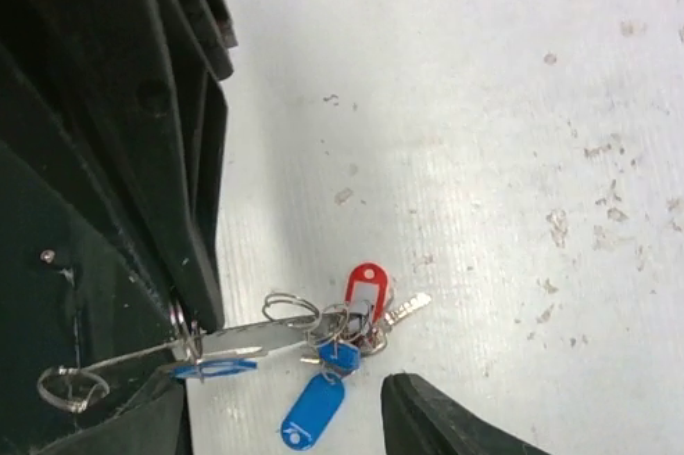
(1) Exercise: find the lateral displacement from the fingertips to the blue tag at (321,400). Tell me briefly.
Solution: Just about 2.1 centimeters to the right.
(2) Measure how far the red tag at (369,276) is from the gripper's fingertips. Tell me briefly.
Solution: 21.2 centimeters from the fingertips.
(3) How far back from the lens is the blue tag at (321,400)? Tell me briefly.
Solution: Close to 34.3 centimeters.
